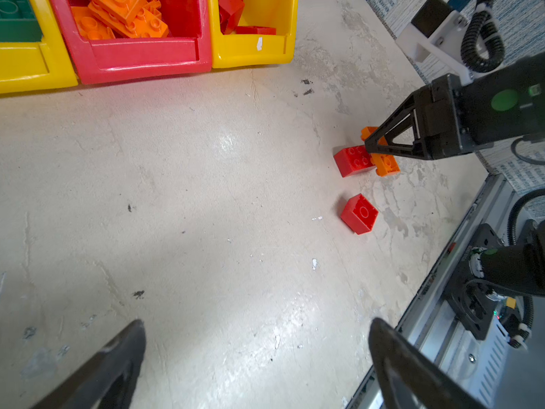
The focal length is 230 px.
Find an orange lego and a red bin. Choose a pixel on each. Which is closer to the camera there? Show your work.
Orange lego: pixel (93, 30), depth ≈ 21.8 cm
Red bin: pixel (118, 58), depth ≈ 19.4 cm
Depths: 19.4 < 21.8
Closer: red bin
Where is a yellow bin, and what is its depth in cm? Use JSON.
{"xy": [238, 50], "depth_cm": 25.5}
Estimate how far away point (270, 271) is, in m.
0.224
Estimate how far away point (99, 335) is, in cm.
15.9
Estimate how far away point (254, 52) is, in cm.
26.8
